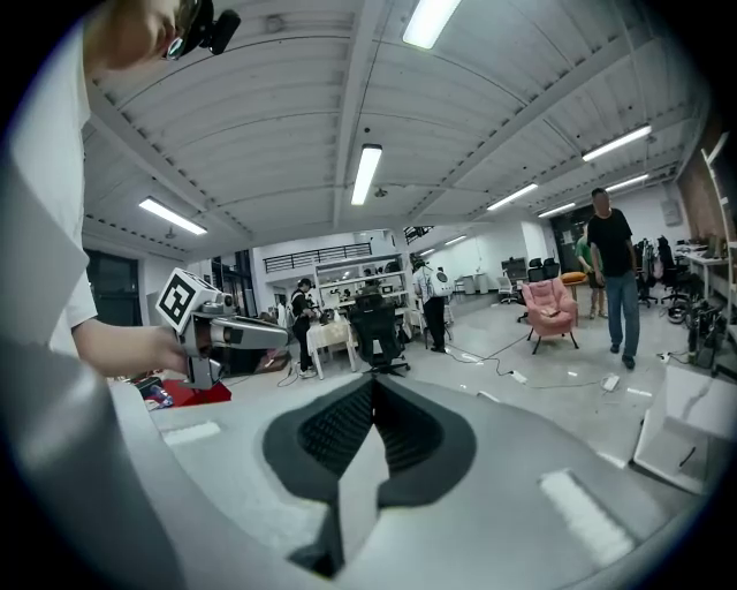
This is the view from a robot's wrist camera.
Out of the spot at pixel (x=234, y=227) and the spot at pixel (x=443, y=362), which one is the farther away?
the spot at pixel (x=234, y=227)

Please report the distance between the lens and the spot at pixel (x=461, y=273).
5.72 m

I'd like the distance from the camera to the spot at pixel (x=358, y=332).
1.92 m

Which is farther out, the spot at pixel (x=251, y=161) or the spot at pixel (x=437, y=331)?
the spot at pixel (x=437, y=331)

Find the real distance, not the image one, between the spot at pixel (x=251, y=161) and the spot at pixel (x=461, y=273).
6.24 m

